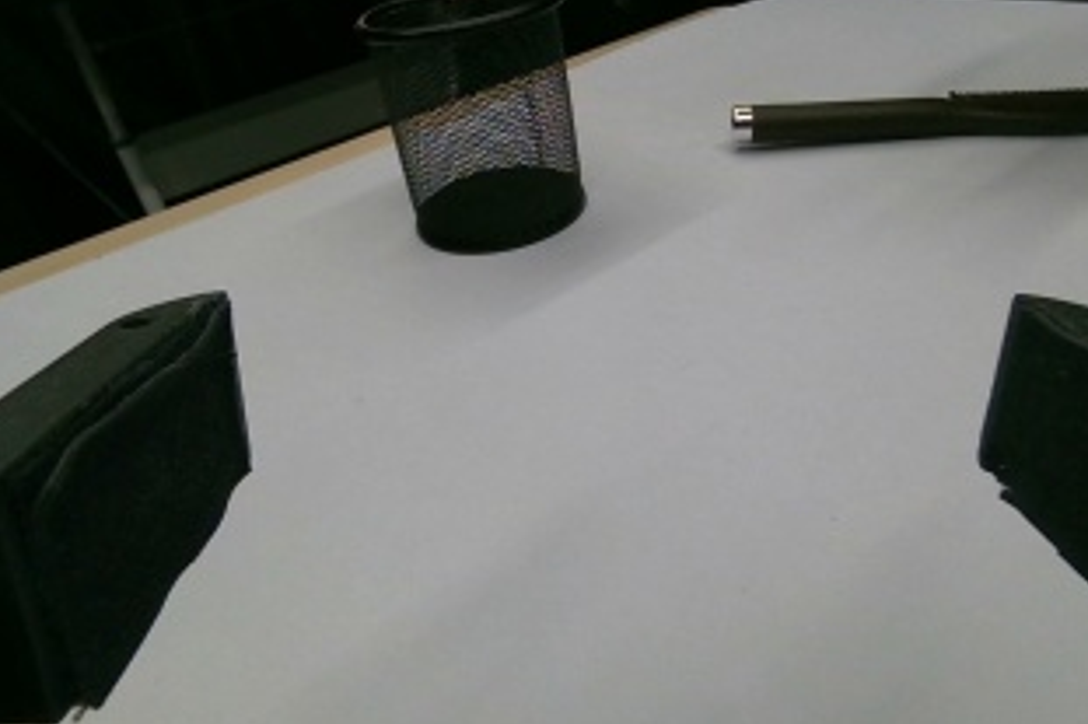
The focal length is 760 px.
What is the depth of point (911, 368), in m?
0.237
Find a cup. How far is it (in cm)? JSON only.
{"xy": [463, 40], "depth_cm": 29.6}
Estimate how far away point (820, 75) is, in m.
0.482
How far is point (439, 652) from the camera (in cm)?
17.7
